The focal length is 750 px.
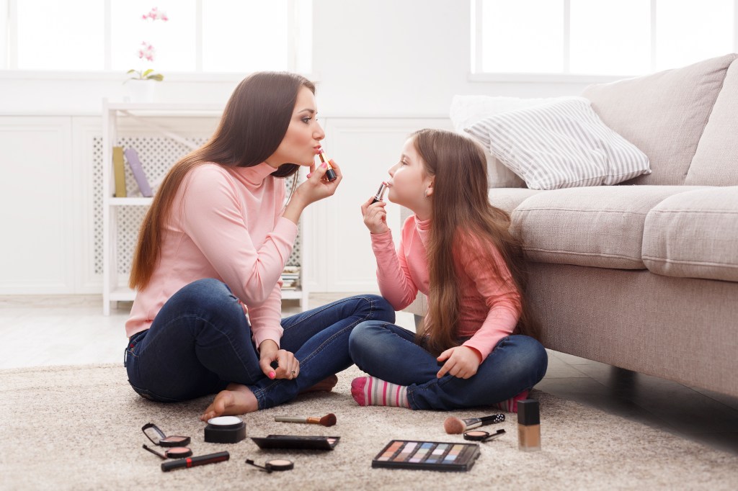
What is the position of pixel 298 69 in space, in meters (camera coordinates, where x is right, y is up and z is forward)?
(-0.35, 0.86, 3.65)

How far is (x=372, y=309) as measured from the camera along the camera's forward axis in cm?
169

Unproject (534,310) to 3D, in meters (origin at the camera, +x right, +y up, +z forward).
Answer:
(0.38, -0.15, 1.69)

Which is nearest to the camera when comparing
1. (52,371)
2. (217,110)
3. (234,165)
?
(234,165)

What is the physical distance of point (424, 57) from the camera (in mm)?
3531

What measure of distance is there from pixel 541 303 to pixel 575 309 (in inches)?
4.4

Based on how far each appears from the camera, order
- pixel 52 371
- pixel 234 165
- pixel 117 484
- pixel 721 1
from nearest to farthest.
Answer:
pixel 117 484
pixel 234 165
pixel 52 371
pixel 721 1

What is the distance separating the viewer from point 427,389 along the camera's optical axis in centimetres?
153

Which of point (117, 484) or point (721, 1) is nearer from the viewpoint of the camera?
point (117, 484)

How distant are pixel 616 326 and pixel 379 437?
20.4 inches

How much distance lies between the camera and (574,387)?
1.80 meters

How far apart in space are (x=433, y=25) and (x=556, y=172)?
1.63 m

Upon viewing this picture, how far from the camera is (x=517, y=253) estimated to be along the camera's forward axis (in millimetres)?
1669

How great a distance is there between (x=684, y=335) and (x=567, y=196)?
43 cm

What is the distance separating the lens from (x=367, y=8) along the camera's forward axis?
11.4 ft

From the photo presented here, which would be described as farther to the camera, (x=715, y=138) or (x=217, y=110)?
(x=217, y=110)

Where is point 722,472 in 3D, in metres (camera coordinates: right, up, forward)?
(0.54, -0.35, 1.14)

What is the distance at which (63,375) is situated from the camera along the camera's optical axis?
1910 mm

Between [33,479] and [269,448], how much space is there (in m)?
0.36

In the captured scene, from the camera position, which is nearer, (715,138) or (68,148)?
(715,138)

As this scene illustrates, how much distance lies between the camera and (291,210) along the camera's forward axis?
61.9 inches

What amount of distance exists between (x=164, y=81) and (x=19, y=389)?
2049 mm

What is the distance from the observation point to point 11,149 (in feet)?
11.0
